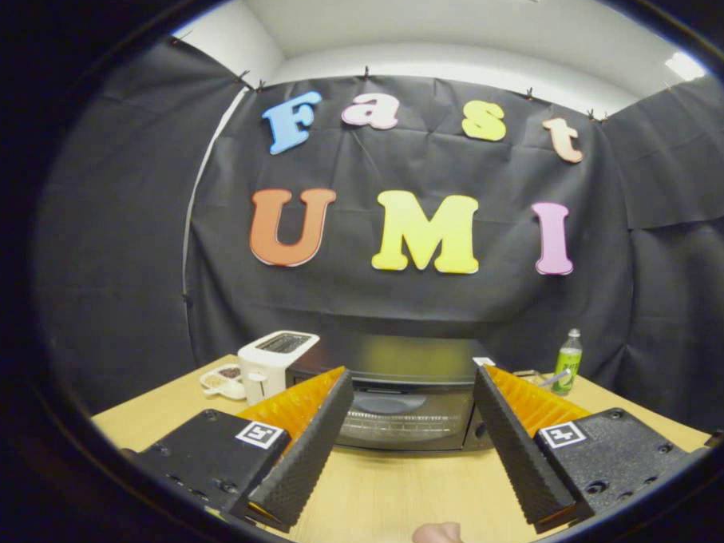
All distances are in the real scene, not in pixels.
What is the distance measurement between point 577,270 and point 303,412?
1.000 metres

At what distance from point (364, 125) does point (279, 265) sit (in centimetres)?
68.5

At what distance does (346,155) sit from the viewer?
877 mm

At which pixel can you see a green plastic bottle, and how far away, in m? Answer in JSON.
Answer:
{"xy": [569, 362], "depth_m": 0.421}

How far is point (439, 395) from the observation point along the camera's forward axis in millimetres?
288

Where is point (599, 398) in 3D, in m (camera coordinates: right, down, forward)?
(0.562, 0.373, 0.363)

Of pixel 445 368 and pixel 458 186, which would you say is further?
pixel 458 186

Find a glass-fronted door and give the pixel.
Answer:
(401,414)

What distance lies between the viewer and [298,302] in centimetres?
81.6

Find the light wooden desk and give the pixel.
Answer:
(394, 489)

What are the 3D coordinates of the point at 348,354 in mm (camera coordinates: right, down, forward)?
(-26, 148, 395)

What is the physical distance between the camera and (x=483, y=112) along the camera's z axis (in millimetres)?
848

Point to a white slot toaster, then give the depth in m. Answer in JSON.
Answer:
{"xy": [273, 362], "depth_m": 0.404}

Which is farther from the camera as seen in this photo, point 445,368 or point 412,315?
point 412,315

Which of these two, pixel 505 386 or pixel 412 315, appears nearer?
pixel 505 386

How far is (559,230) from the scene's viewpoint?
716mm

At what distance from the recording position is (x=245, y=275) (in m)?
0.843

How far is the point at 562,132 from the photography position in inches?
30.44

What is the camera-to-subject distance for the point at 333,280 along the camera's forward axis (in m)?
0.812

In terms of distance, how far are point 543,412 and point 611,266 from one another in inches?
41.75

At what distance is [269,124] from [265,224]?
1.893ft
